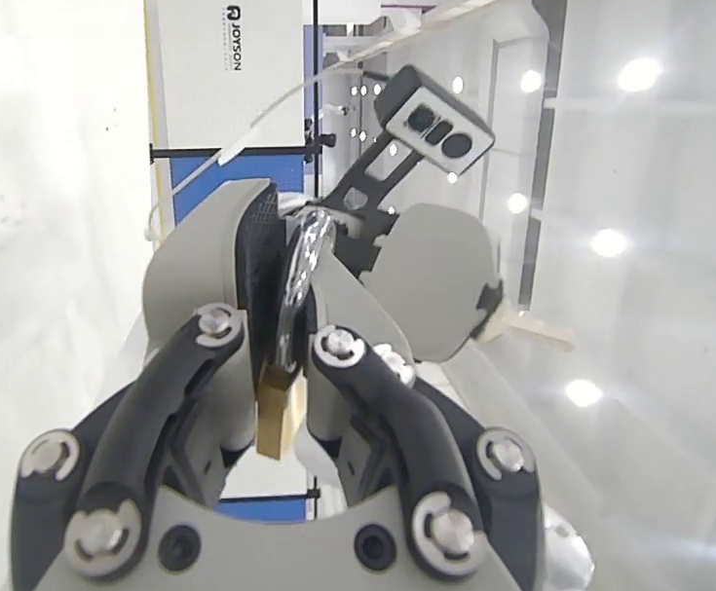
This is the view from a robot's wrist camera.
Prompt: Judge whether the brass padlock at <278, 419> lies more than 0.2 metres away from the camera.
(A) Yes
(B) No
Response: B

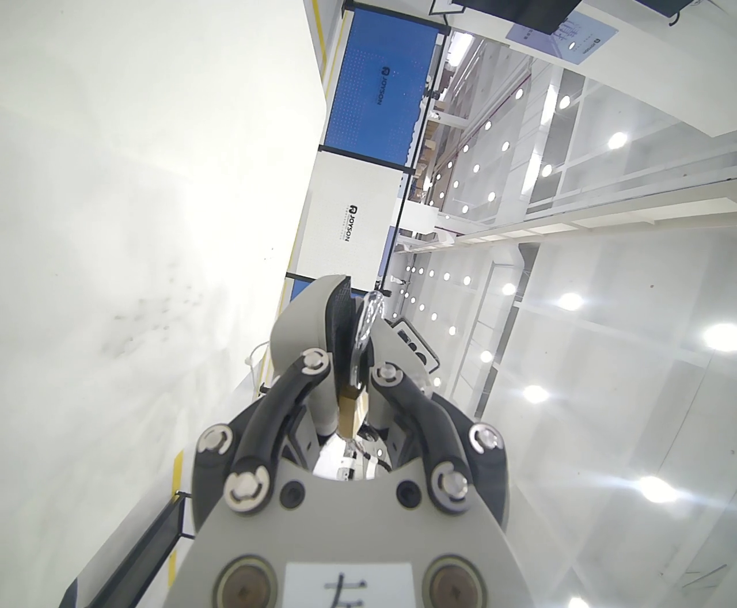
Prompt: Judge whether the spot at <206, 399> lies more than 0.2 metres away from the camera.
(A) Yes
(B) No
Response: A

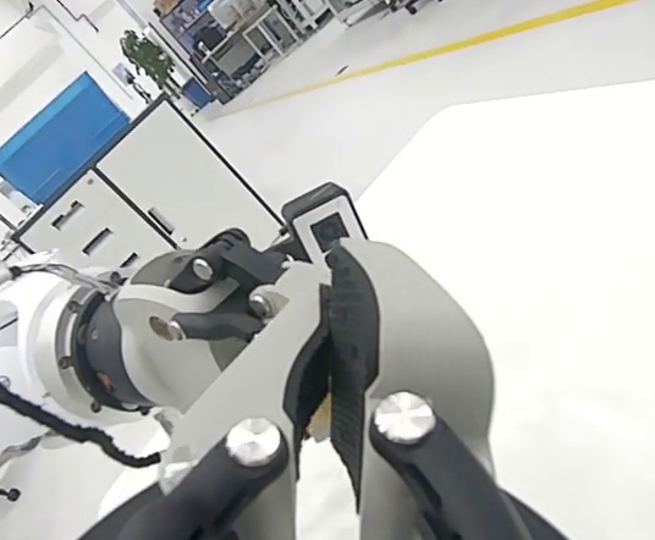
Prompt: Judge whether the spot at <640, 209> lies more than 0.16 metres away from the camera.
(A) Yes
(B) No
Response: A

